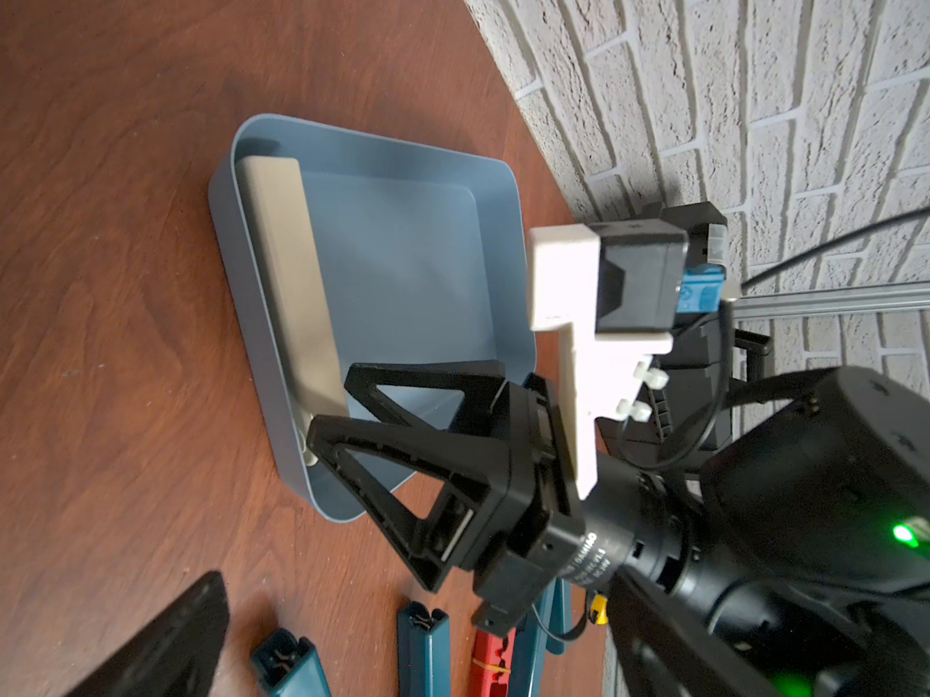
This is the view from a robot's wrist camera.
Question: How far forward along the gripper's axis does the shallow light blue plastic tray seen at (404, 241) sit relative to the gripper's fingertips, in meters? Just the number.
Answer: 0.243

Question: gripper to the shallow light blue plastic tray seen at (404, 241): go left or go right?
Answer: left

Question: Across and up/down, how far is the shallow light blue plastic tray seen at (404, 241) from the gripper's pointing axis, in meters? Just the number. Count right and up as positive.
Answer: -0.015, 0.027

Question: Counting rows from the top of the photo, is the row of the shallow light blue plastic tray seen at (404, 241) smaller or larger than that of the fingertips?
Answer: smaller

